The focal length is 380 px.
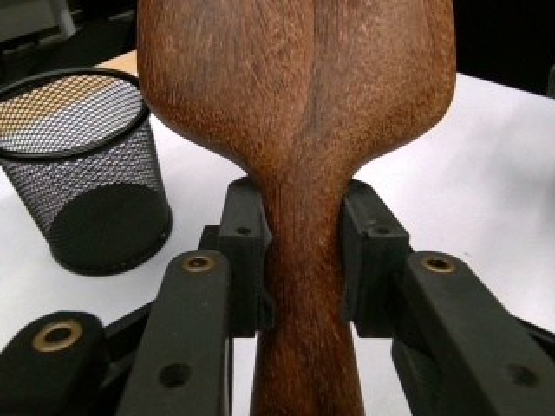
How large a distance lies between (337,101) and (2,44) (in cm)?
214.0

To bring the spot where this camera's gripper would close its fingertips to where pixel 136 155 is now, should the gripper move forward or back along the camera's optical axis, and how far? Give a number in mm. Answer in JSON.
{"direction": "forward", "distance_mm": 87}

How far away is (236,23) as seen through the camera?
8.1 centimetres

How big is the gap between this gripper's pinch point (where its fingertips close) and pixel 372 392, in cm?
12.9

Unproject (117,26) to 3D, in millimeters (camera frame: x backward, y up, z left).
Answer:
(-1063, 518, 458)

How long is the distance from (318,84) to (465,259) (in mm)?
226

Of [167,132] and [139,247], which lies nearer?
[139,247]

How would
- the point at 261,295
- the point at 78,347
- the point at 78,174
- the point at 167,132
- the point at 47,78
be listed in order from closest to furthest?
the point at 78,347 → the point at 261,295 → the point at 78,174 → the point at 47,78 → the point at 167,132

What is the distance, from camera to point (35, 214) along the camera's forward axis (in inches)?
8.07

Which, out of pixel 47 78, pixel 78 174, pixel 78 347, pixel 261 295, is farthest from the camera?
pixel 47 78

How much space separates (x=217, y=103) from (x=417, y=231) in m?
0.231

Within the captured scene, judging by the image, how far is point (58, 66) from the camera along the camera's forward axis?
0.883 metres

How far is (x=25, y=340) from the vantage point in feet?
0.180

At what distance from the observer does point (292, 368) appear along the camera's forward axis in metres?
0.079

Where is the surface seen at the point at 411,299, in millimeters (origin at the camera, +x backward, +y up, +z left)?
(-66, -16, -24)

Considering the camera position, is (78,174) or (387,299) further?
(78,174)

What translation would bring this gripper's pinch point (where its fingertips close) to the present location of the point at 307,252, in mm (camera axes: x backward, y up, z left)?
(33, -2, 2)

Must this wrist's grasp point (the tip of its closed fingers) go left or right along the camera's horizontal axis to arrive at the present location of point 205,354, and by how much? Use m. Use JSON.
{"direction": "left", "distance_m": 0.018}

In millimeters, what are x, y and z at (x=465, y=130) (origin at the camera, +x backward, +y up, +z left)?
(-371, 76, -185)

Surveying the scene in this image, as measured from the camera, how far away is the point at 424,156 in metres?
0.340

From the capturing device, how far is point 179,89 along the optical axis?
0.080 meters

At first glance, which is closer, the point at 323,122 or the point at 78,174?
the point at 323,122

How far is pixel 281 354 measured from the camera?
80mm

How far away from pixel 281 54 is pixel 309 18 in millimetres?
14

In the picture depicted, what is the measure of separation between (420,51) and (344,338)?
0.218 ft

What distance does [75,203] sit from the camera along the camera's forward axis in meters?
0.196
